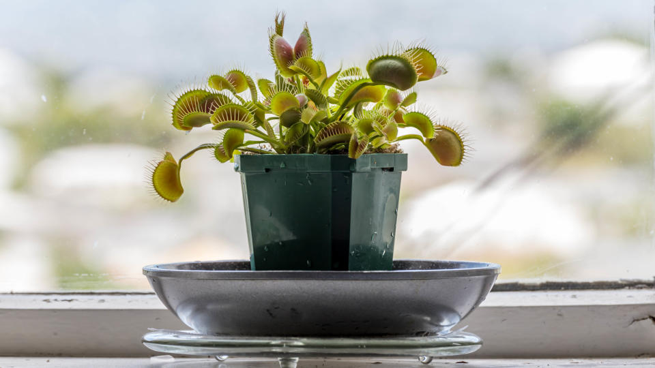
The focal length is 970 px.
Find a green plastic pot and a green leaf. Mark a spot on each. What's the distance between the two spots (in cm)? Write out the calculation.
Green plastic pot: pixel (321, 210), depth ≈ 50.2 cm
Green leaf: pixel (392, 71), depth ≈ 47.7 cm
Gap across the image ≈ 7.7 cm
Depth gap = 50.2 - 47.7 = 2.5 cm
Straight-line distance = √(gap across the image² + depth gap²) = √(7.7² + 2.5²) = 8.1 cm
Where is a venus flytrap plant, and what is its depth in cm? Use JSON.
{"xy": [312, 109], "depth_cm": 50.0}
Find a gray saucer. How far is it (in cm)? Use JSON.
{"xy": [323, 298], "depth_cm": 45.6}
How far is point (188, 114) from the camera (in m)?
0.512
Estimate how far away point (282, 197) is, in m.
0.504
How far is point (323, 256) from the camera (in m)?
0.504
